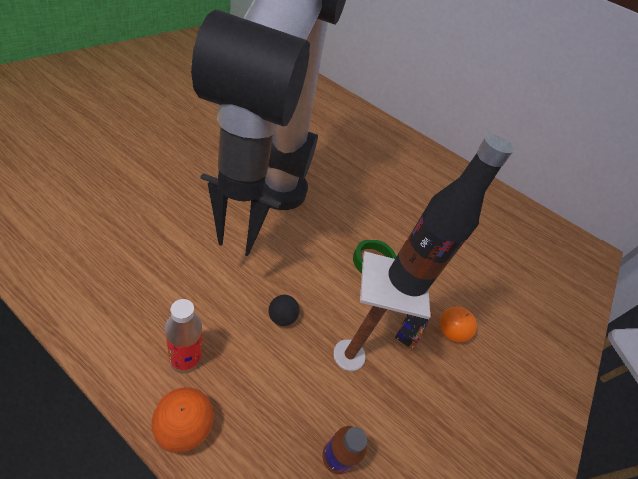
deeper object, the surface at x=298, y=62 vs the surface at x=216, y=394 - The surface at x=216, y=394
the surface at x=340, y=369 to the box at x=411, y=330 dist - 162 millimetres
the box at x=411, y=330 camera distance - 749 millimetres
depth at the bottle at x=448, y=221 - 426 millimetres
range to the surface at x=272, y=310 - 690 millimetres
